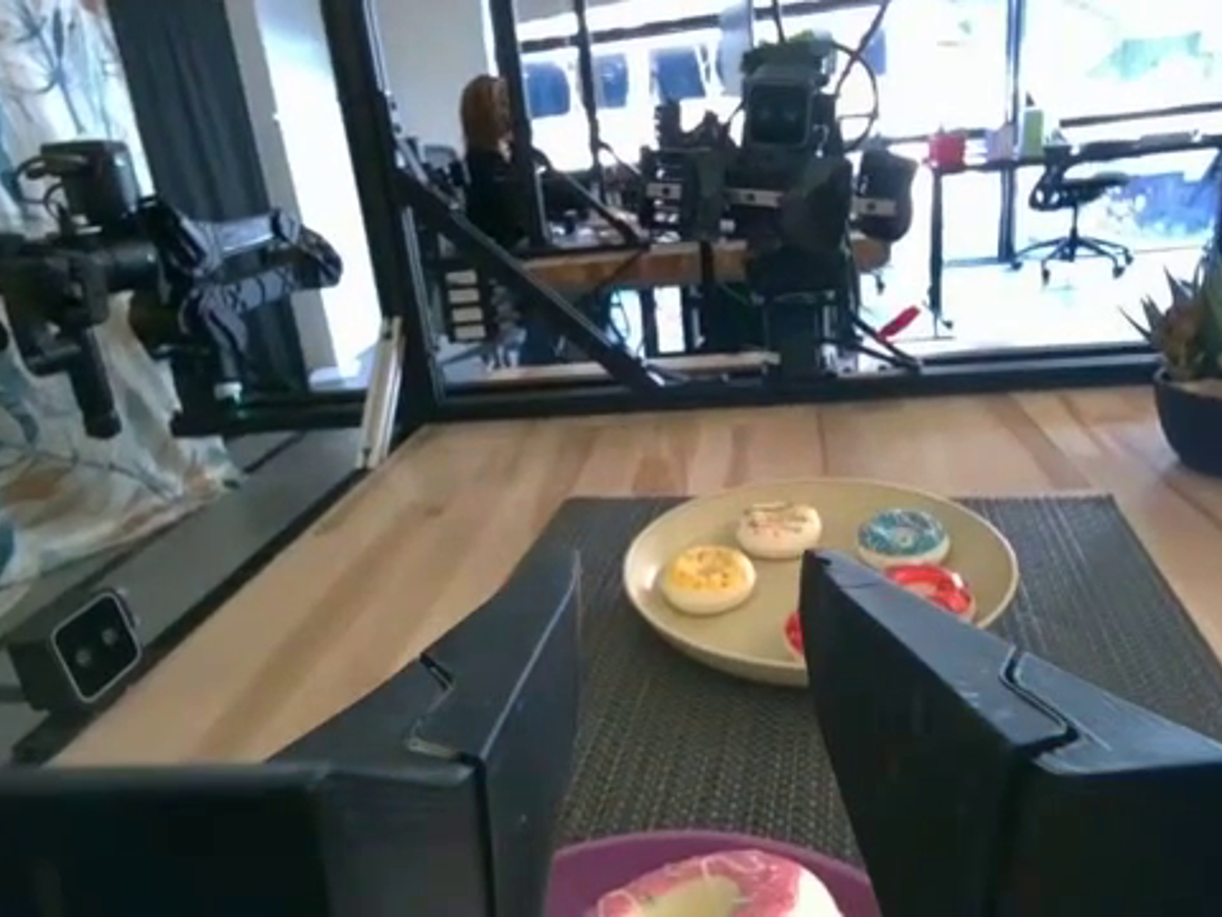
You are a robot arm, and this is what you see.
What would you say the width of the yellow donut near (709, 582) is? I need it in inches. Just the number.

2.0

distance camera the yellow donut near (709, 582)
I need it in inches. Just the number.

17.2

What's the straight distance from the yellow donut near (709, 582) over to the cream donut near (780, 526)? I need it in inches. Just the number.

2.7

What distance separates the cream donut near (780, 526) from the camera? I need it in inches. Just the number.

19.0

